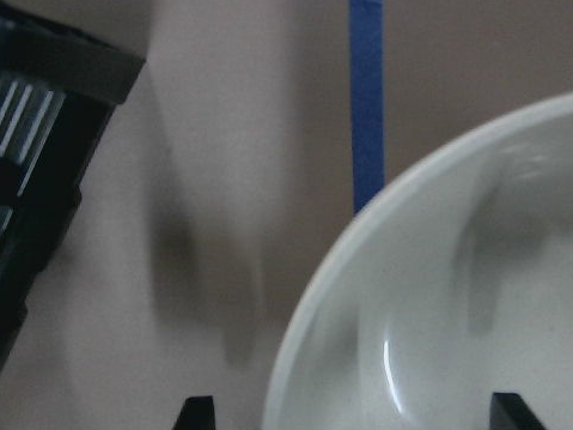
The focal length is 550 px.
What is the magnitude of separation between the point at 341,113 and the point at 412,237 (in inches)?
1.71

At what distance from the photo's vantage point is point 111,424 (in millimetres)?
189

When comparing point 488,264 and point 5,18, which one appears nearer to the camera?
point 5,18

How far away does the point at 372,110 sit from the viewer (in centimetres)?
16.9

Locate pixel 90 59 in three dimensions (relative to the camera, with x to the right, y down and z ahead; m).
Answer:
(-0.045, -0.035, 0.128)

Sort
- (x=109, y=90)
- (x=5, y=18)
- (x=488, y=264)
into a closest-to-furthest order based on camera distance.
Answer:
(x=5, y=18), (x=109, y=90), (x=488, y=264)

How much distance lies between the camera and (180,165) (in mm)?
172

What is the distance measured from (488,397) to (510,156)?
8.0cm

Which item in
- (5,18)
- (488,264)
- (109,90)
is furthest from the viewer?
(488,264)

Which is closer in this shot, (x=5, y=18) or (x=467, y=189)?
(x=5, y=18)

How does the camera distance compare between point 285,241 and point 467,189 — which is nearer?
point 467,189

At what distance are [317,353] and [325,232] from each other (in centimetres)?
5.2

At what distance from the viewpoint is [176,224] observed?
0.576ft

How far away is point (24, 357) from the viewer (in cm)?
18.4

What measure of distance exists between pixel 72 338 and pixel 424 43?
0.145 m

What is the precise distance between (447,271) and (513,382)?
4.4cm

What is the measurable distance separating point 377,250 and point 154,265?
0.233ft

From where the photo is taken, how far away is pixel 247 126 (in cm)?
17.0

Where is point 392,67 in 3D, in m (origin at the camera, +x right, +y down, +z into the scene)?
(0.032, -0.044, 0.166)

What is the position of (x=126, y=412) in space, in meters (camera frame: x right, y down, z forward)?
(-0.054, 0.066, 0.188)

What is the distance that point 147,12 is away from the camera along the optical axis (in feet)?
0.535

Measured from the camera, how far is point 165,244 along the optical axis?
0.177 meters

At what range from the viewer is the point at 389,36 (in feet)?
0.539
